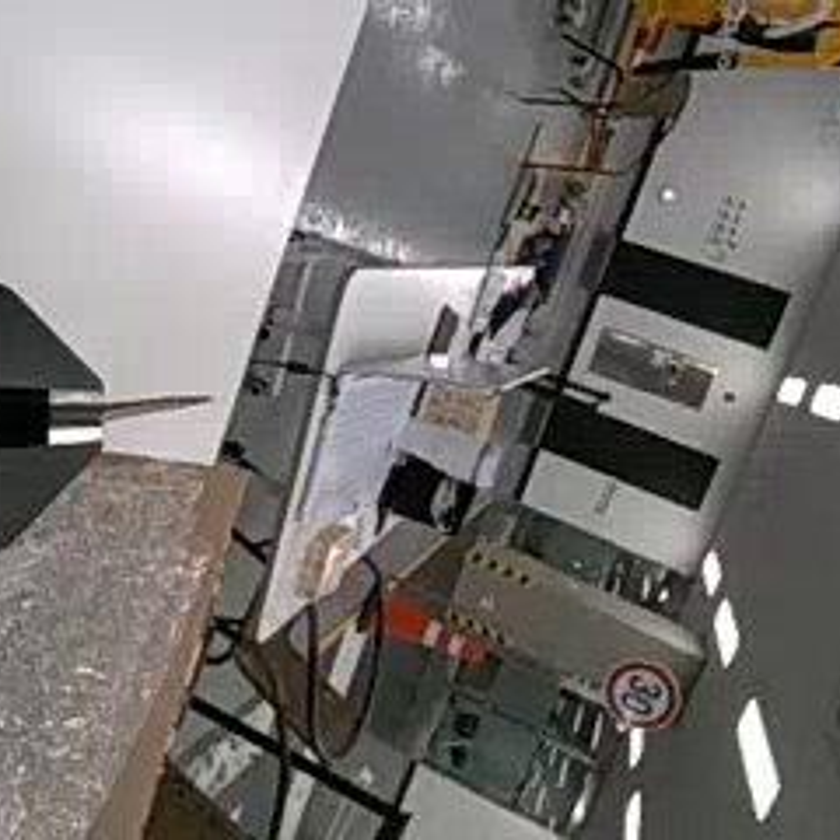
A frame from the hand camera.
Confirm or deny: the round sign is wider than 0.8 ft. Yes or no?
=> Yes
